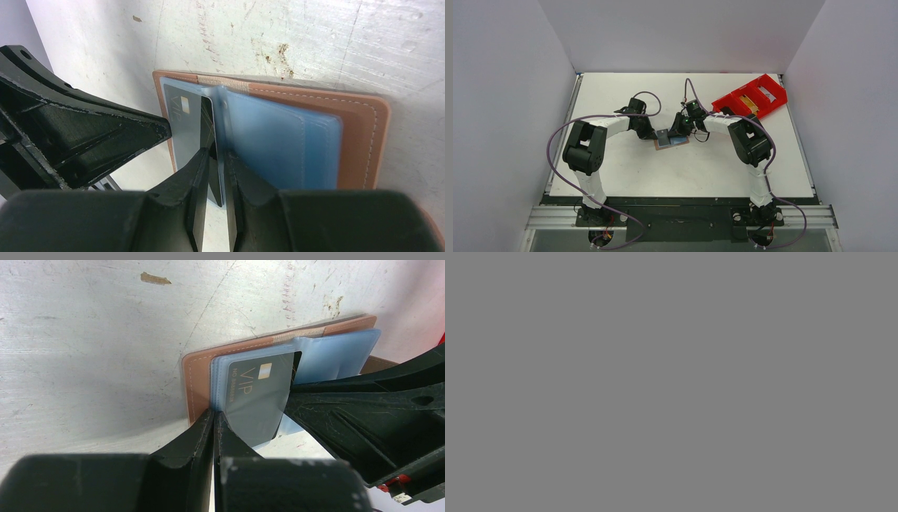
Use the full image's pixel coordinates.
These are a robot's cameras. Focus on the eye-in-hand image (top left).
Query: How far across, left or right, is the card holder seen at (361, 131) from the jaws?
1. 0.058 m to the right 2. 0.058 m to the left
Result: 1.
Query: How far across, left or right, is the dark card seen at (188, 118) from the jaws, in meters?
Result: 0.019 m to the left
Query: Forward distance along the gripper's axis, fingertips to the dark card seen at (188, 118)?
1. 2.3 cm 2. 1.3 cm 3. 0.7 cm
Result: 1.
